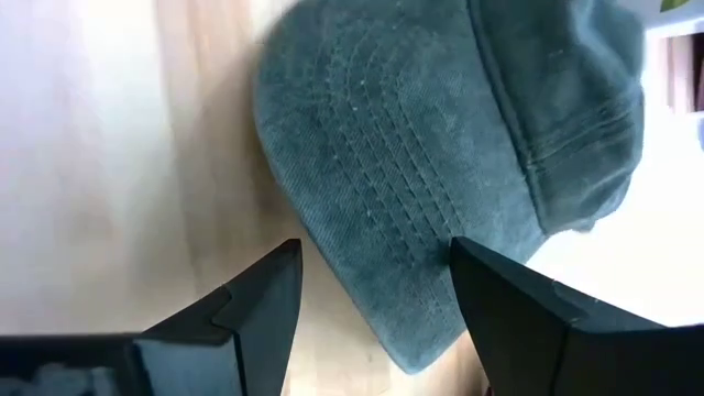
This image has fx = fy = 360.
how far left or right do the fingers have to go to be in line with the hat at (448, 109)
A. right by 0.8 inches
B. left by 0.8 inches
-> A
From the hand camera, give the hat at (448, 109)'s vertical offset from the gripper centerline.
A. up by 1.6 inches
B. down by 1.6 inches
-> A
In the direction the gripper is pointing, how far off is the hat at (448, 109), in inches?
-> 0.9 inches
